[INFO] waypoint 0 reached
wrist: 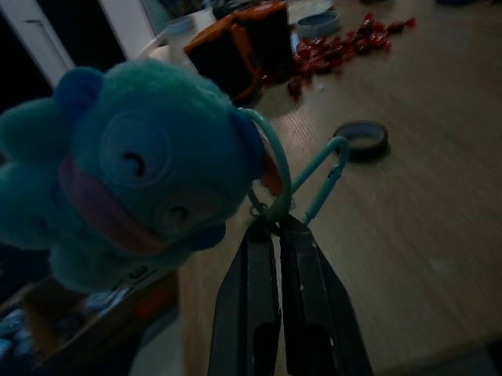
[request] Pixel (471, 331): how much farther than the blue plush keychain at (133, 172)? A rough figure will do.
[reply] 6 centimetres behind.
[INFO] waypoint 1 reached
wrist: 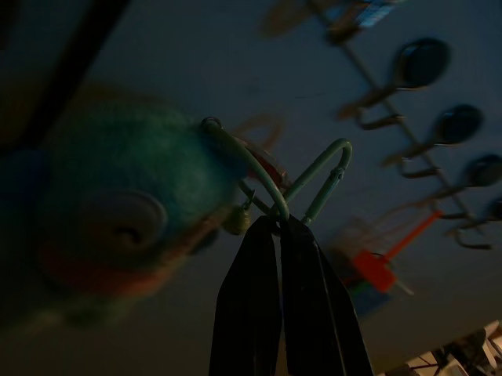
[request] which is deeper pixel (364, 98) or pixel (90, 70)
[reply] Farther: pixel (364, 98)
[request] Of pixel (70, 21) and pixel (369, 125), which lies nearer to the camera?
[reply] Pretty sure it's pixel (70, 21).
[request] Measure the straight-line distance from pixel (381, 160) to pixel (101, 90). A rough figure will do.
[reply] 14 centimetres
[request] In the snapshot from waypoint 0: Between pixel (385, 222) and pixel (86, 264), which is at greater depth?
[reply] Pixel (385, 222) lies farther out.
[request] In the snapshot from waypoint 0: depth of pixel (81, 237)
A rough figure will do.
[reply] I'd say 11 centimetres.
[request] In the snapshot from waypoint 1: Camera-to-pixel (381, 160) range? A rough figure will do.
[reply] Maybe 17 centimetres.
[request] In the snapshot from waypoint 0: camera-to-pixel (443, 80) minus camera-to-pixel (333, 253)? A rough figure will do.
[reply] About 14 centimetres further away.
